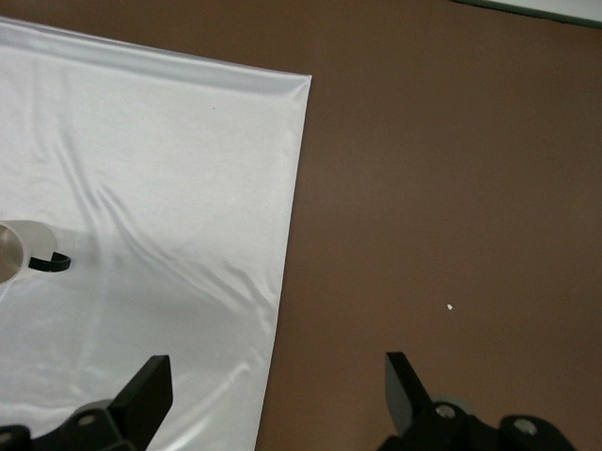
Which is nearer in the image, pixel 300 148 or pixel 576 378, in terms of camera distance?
pixel 300 148

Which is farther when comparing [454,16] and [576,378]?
[576,378]

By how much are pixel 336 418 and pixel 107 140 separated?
0.604m

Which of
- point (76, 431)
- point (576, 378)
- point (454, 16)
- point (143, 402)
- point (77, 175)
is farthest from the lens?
point (576, 378)

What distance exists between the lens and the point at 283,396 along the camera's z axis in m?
0.623

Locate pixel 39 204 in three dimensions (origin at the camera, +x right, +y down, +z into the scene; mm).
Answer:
(-418, -36, 571)

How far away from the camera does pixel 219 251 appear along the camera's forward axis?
60.1cm

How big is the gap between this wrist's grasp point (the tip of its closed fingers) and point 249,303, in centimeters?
45.7

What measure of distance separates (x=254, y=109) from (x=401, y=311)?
426 mm

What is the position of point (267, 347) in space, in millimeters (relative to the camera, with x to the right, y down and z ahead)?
(-60, 203, 614)

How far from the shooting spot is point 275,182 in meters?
0.605

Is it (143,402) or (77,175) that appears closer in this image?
(143,402)

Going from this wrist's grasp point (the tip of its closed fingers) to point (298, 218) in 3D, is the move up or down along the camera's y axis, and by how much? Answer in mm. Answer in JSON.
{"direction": "up", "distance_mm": 74}

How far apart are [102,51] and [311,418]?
0.700 meters

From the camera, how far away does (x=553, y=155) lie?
64.9 cm

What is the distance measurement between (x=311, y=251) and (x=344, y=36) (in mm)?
367

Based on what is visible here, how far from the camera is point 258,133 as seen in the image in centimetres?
60.0

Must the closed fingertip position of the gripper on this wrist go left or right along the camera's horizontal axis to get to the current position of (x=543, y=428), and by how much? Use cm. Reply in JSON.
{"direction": "right", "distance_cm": 7.3}

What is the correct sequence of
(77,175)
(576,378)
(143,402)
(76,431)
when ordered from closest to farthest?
1. (76,431)
2. (143,402)
3. (77,175)
4. (576,378)

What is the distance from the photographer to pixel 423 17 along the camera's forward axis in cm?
61.8

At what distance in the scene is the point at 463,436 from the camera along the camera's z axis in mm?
95

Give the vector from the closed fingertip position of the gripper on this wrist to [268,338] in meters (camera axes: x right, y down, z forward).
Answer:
(-0.048, 0.129, 0.450)

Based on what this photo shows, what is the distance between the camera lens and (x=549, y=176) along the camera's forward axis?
65.0 cm

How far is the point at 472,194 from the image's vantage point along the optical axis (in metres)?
0.639

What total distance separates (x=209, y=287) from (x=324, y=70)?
40.9cm

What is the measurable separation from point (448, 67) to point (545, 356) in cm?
55.3

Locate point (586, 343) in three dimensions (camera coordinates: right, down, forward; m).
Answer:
(0.527, 0.217, 0.671)
